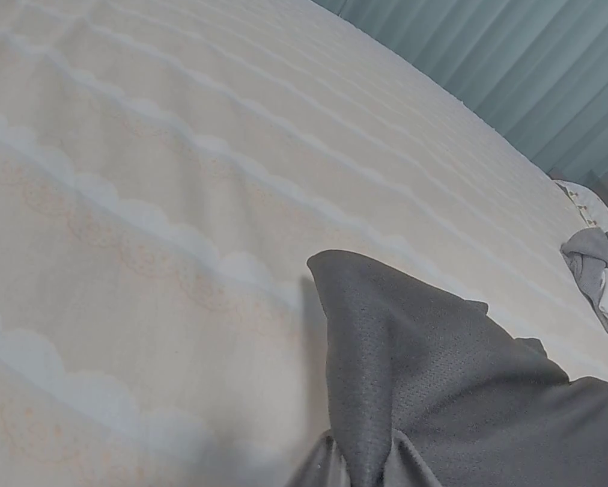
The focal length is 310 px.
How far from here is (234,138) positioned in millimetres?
211

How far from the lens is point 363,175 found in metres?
0.256

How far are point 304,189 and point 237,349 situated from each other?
12.0 cm

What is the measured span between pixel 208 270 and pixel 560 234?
698mm

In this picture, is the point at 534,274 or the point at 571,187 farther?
the point at 571,187

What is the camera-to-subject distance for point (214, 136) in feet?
0.667

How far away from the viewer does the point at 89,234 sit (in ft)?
0.409

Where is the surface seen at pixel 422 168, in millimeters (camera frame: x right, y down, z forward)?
(130, -87, 332)

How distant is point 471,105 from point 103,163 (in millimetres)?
1597

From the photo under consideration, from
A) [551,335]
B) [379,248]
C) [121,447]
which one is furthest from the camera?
[551,335]

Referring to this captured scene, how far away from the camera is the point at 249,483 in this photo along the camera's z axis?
0.088m

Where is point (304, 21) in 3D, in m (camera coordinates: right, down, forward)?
(-0.014, -0.492, 0.626)

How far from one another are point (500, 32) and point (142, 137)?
1567mm

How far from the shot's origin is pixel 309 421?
0.363ft

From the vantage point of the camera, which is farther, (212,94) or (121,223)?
(212,94)

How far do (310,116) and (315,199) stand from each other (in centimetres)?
12.1

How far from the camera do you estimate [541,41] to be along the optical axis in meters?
1.016

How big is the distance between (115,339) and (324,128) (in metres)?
0.242

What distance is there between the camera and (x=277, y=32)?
1.475 feet

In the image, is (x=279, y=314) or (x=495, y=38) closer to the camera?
(x=279, y=314)

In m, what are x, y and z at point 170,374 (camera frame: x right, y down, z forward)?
(-0.049, 0.045, 0.103)

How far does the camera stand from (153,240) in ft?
0.449

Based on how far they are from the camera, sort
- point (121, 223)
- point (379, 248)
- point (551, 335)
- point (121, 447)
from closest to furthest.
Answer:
point (121, 447) → point (121, 223) → point (379, 248) → point (551, 335)
